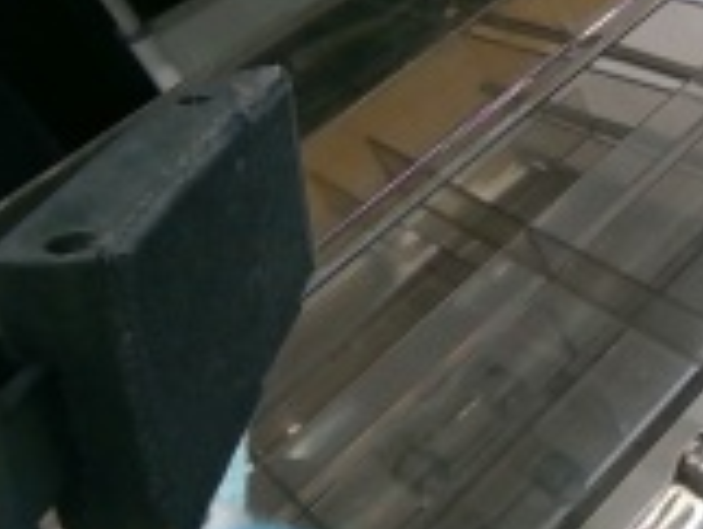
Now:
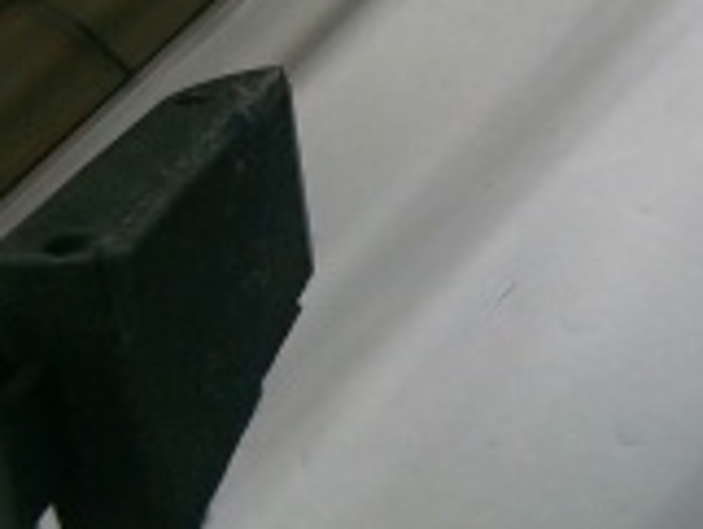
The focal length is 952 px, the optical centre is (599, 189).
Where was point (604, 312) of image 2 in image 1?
out of view
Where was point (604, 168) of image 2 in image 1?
out of view
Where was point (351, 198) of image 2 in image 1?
out of view
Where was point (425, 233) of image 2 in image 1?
out of view
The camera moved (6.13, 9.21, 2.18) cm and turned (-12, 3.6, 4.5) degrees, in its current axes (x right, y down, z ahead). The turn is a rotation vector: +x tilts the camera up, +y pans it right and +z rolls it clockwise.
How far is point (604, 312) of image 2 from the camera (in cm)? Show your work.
In image 1: out of view, so can't triangulate
Depth ≈ 15.0 cm
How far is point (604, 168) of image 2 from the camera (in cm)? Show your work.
In image 1: out of view, so can't triangulate
Depth ≈ 16.7 cm
